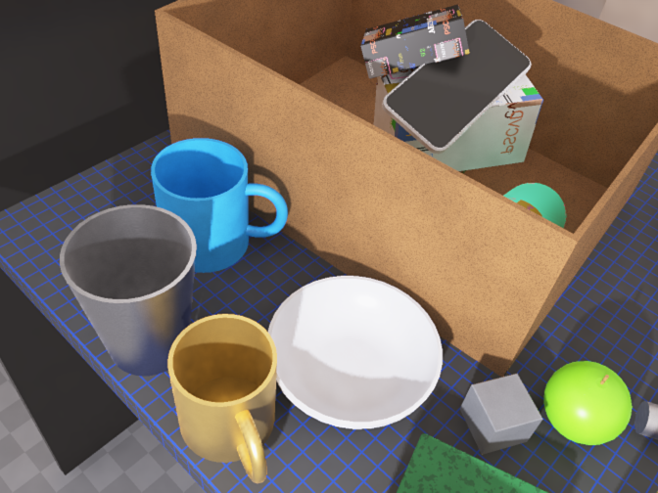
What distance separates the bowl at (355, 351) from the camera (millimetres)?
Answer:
Approx. 536 mm.
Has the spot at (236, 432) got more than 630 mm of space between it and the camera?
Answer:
No.
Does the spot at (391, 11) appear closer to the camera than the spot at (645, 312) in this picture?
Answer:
No.
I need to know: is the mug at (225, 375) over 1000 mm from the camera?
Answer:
No.
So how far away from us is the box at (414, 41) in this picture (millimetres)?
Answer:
Approx. 557 mm.
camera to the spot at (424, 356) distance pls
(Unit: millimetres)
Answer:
Approx. 519 mm.
